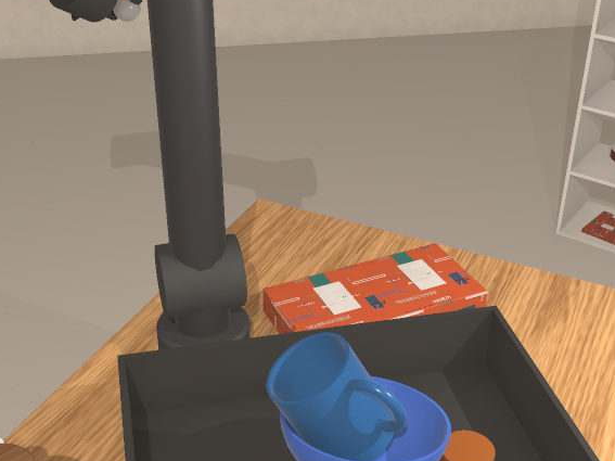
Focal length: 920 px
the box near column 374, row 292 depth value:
1.027 metres
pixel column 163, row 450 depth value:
0.861 metres
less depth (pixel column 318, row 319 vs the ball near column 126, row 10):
pixel column 318, row 319
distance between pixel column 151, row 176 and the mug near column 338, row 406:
2.166 metres
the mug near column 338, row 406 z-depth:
0.732 metres
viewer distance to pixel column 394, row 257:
1.087 metres
